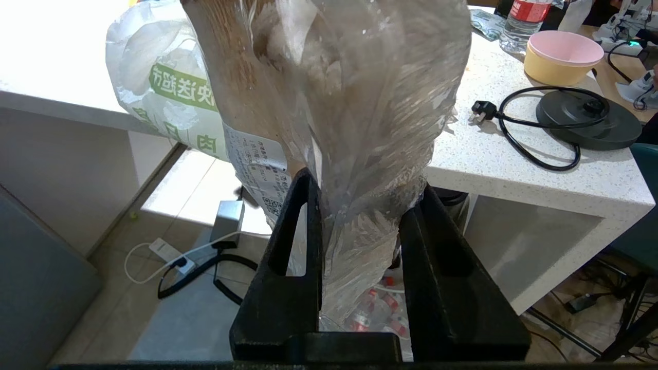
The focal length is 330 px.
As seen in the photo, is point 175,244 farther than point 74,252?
Yes

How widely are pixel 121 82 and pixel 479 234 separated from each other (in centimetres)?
89.4

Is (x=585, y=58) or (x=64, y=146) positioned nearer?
(x=585, y=58)

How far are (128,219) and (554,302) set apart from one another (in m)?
1.681

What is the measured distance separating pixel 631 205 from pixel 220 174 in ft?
4.655

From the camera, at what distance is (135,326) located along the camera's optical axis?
1090 mm

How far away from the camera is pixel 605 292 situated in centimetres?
120.4

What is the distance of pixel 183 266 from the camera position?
47.39 inches

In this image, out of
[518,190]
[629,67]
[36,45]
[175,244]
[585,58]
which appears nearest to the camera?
[518,190]

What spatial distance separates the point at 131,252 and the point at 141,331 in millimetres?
325

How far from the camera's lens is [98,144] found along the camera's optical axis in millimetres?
1126

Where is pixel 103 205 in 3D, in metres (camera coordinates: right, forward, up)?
(-0.818, 1.194, -0.074)

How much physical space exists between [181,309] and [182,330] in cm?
7.6

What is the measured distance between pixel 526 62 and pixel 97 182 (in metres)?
1.309

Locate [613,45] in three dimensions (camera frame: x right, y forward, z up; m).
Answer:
(0.910, 1.049, 0.444)

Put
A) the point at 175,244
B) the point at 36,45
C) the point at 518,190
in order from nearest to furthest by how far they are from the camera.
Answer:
the point at 518,190, the point at 36,45, the point at 175,244

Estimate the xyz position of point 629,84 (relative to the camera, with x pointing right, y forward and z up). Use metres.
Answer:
(0.835, 0.908, 0.279)

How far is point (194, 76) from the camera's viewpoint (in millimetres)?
356

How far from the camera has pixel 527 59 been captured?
587mm

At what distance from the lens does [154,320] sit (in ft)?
3.616

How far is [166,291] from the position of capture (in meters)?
1.159

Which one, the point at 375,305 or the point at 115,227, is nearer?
the point at 375,305

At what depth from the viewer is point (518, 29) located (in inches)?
24.46
